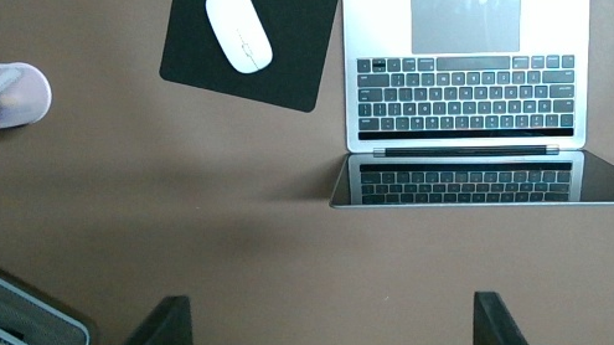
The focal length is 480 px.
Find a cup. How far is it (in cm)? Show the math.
Pixel: (6, 96)
Opposite edges: (8, 63), (8, 127)
Size in pixels = 127 - 63 = 64 px
Physical size ≈ 8.2 cm
Distance from the camera = focal length × physical size / size in pixels = 480 × 8.2 / 64 = 61.5 cm
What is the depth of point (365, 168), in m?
0.544
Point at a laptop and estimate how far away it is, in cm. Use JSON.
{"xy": [467, 73], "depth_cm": 60.2}
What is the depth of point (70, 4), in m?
0.616
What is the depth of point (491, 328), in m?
0.127
